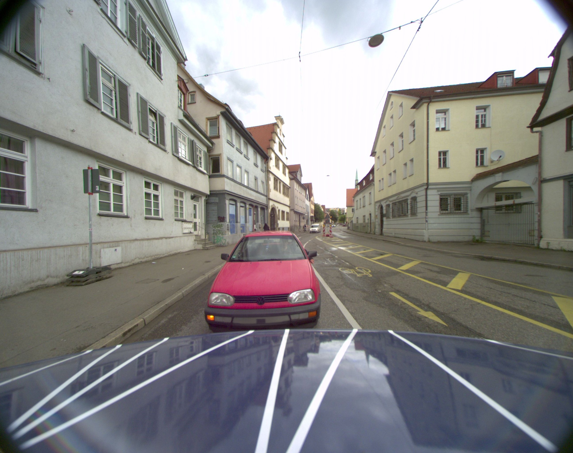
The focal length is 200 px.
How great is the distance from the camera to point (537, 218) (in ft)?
35.4

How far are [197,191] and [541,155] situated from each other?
1874 centimetres

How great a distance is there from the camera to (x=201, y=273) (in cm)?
669

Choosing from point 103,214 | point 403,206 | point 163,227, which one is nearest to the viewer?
point 103,214

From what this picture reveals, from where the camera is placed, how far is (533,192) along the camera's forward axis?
1098 cm

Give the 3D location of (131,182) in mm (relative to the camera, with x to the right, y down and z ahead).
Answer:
(-5796, -1713, 7462)

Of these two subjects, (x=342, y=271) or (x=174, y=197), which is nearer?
(x=342, y=271)

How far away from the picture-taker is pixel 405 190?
61.0ft

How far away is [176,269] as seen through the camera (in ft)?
24.5

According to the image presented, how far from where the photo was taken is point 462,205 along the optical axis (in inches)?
597

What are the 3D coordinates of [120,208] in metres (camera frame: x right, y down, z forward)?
(-5.88, -0.72, 7.09)

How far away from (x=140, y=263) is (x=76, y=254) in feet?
7.74

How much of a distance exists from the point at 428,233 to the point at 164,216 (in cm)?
1771

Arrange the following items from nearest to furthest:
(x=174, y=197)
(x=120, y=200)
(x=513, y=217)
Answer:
1. (x=120, y=200)
2. (x=174, y=197)
3. (x=513, y=217)

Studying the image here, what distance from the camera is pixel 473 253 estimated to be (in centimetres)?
1063

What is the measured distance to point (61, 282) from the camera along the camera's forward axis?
5026mm

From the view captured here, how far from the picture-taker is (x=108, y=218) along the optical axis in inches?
260

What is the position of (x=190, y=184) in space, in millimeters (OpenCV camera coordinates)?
(-5445, -2448, 11249)

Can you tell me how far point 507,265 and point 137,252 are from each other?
14336 mm

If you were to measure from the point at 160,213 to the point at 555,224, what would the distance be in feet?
62.5

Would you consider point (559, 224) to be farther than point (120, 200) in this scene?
Yes

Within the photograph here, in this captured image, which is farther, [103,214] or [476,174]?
[476,174]

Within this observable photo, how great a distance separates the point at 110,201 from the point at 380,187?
26037 millimetres
